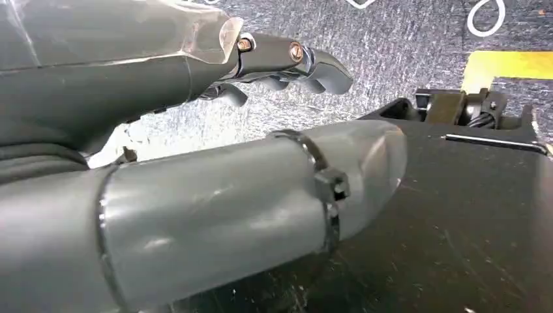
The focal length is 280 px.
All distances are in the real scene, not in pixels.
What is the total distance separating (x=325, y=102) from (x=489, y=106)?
672 millimetres

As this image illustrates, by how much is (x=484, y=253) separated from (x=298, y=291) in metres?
0.050

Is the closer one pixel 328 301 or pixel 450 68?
pixel 328 301

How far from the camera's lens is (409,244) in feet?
0.261

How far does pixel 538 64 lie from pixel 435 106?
22.11 inches

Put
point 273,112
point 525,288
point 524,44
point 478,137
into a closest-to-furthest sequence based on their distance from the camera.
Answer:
1. point 525,288
2. point 478,137
3. point 524,44
4. point 273,112

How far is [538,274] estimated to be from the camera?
0.066 metres

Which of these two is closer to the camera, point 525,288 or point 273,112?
point 525,288

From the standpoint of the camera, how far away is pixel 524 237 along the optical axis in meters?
0.076

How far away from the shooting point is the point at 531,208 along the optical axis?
0.282 feet

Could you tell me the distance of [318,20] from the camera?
831 millimetres

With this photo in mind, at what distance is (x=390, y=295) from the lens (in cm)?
6.7

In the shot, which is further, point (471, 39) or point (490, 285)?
point (471, 39)

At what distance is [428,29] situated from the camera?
2.131 feet

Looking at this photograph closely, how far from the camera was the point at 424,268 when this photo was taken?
0.072m

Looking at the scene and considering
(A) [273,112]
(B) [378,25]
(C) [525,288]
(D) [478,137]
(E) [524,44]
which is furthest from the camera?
(A) [273,112]

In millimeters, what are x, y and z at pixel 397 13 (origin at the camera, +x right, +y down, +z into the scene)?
(291, -362, 693)

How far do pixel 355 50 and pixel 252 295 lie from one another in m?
0.796

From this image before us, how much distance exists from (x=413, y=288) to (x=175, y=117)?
1.386 metres

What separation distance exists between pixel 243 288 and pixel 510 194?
0.093 metres

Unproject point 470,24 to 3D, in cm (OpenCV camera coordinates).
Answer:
(41.1, -29.1, 60.0)

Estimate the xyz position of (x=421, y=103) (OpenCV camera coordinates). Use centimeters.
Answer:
(11.5, -4.5, 22.9)

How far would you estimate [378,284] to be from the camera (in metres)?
0.070
